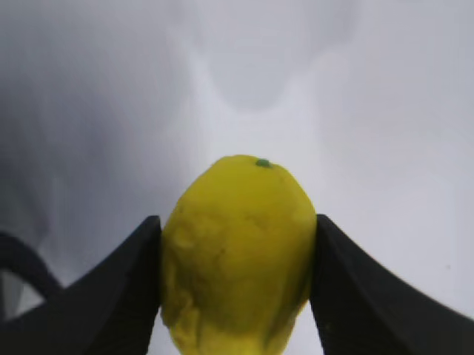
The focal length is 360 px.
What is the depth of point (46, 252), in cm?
25.6
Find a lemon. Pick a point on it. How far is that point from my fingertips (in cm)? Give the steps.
Where the fingertips would meet: pixel (235, 239), depth ≈ 12.1 cm
Lemon: pixel (239, 237), depth ≈ 9.5 cm
Forward = object depth − fingertip depth = 9.5 − 12.1 = -2.6 cm
Right of the fingertips ≈ 0.1 cm
Down from the fingertips ≈ -0.6 cm
Straight-line distance = √(forward² + right² + down²) = √((-2.6)² + 0.1² + (-0.6)²) = 2.7 cm
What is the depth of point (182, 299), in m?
0.10
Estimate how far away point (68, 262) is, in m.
0.25
